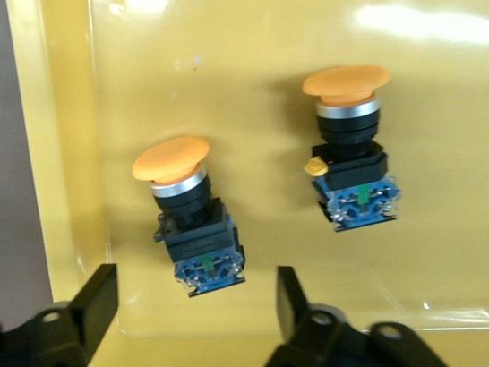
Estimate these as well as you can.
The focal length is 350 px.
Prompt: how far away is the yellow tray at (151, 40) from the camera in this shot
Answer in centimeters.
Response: About 17.2cm

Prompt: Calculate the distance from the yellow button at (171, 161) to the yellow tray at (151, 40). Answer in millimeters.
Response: About 62mm

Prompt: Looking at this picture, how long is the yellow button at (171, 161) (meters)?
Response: About 0.037m

